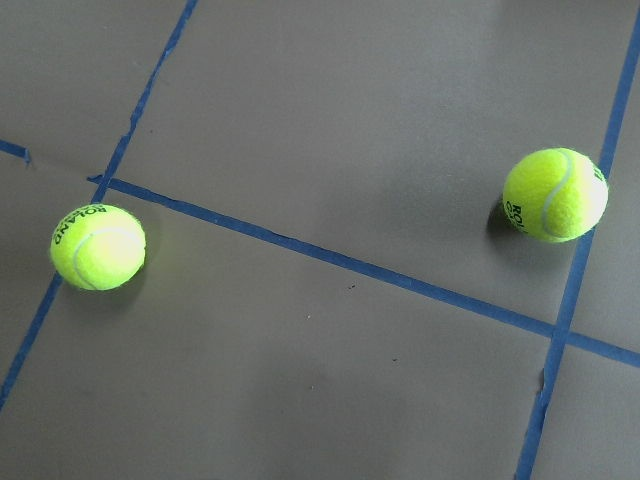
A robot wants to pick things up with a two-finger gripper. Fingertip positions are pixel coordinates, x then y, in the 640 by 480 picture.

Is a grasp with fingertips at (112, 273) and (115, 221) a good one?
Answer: No

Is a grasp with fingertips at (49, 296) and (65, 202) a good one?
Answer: No

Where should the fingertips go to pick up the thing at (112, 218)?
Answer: [[78, 301], [126, 198]]

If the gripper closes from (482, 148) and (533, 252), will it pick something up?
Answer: No

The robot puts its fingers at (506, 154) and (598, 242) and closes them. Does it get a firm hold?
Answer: Yes

